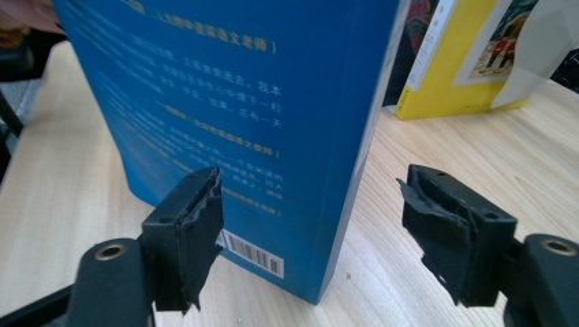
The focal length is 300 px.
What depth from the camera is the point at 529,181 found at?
0.256 m

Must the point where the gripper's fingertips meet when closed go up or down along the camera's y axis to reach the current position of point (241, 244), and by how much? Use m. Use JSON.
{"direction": "down", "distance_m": 0.044}

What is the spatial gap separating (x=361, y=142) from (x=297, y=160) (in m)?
0.029

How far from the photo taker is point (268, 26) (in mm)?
95

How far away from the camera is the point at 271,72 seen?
4.11 inches

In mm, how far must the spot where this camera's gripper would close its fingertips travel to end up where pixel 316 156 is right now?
10

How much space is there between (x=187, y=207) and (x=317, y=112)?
55 millimetres

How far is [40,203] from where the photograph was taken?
232 mm

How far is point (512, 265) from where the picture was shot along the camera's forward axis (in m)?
0.064

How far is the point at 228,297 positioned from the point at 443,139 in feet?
0.799

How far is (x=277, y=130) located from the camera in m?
0.117

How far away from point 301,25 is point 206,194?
0.058 metres

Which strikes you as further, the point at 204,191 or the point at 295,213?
the point at 295,213

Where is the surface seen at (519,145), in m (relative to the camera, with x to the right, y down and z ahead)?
(0.226, -0.018, 0.288)

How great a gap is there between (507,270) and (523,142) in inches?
11.59

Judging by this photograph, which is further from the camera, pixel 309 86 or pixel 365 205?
pixel 365 205

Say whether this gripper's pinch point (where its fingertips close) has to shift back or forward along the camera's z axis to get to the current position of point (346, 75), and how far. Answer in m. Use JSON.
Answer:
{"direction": "back", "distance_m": 0.021}

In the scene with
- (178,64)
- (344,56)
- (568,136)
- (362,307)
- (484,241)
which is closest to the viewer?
(484,241)

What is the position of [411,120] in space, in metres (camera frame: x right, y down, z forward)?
(0.129, -0.045, 0.312)

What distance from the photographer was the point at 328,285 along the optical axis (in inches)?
7.57

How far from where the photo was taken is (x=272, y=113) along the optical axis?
0.114 meters

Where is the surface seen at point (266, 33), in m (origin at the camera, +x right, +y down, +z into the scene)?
(-0.007, -0.043, 0.097)

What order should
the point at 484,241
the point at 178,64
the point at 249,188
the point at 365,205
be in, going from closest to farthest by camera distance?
the point at 484,241 < the point at 178,64 < the point at 249,188 < the point at 365,205

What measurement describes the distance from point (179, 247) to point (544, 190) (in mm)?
304

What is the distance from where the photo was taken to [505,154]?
0.279 meters

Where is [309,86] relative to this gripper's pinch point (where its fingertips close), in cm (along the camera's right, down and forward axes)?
(-0.2, -3.3, -1.2)
